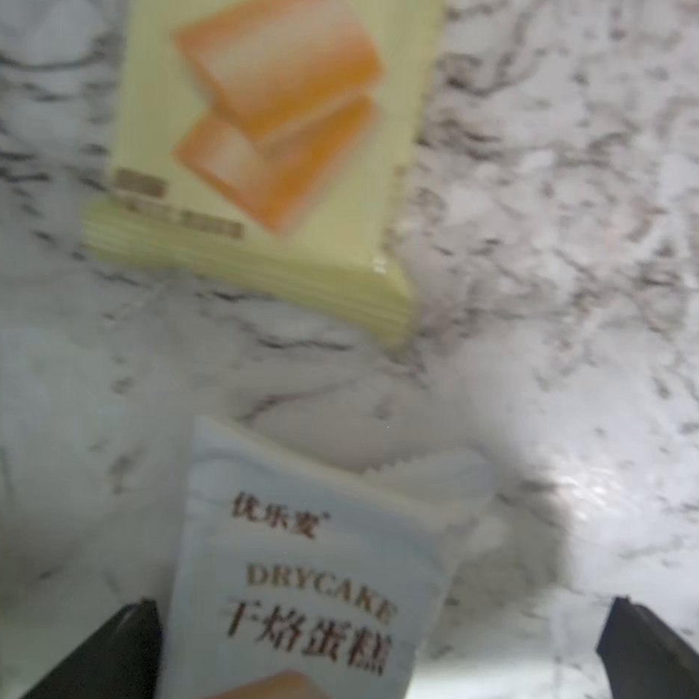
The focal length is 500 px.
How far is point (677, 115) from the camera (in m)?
0.092
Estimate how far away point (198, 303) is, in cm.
8.9
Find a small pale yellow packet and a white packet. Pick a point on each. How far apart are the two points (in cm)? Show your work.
Small pale yellow packet: at (287, 9), depth ≈ 6.9 cm
White packet: at (317, 550), depth ≈ 8.9 cm
Difference across the image ≈ 7.8 cm
Depth difference = 8.9 − 6.9 = 2.0 cm
Total distance = √(difference across the image² + depth difference²) = √(7.8² + 2.0²) = 8.1 cm
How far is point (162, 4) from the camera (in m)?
0.067
